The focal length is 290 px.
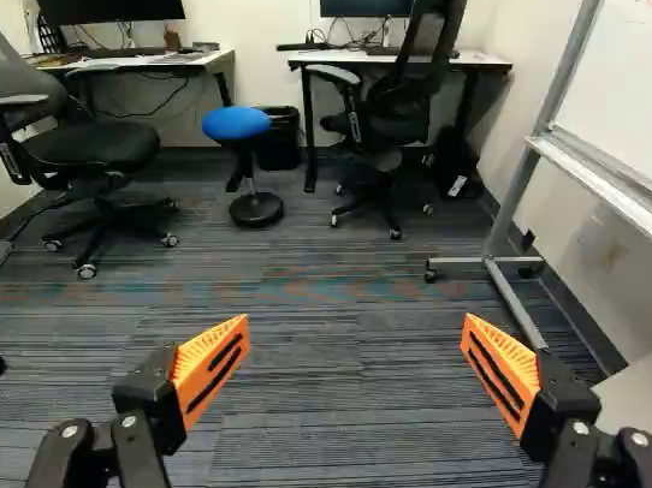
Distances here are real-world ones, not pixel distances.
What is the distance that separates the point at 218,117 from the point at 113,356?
42.26 inches

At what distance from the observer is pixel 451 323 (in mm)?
1132

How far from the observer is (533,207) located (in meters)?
1.360

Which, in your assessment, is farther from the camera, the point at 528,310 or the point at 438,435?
the point at 528,310

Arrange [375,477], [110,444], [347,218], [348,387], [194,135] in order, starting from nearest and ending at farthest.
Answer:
[110,444]
[375,477]
[348,387]
[347,218]
[194,135]

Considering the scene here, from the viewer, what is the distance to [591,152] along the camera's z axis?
714 millimetres

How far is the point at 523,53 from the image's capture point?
1455 mm

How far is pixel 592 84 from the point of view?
718 millimetres

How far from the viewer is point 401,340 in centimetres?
108.2

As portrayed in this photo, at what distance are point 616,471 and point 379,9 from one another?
206.1 centimetres

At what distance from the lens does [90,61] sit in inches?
65.02

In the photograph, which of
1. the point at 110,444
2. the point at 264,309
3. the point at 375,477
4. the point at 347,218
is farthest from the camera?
the point at 347,218

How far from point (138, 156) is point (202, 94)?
113.6 centimetres

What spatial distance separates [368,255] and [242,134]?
2.697 ft

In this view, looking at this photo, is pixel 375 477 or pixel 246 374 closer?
pixel 375 477

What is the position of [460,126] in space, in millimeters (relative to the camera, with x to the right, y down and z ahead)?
(979, -855, 2063)

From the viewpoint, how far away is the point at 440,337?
108.6 centimetres

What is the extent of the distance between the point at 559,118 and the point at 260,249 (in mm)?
1338

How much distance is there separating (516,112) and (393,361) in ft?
4.862

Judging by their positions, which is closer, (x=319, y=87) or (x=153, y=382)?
(x=153, y=382)

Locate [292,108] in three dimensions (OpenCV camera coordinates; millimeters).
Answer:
(-237, -992, 2179)

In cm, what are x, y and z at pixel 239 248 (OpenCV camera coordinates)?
(-45.1, 2.4, 155.6)

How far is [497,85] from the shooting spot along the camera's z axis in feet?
5.605
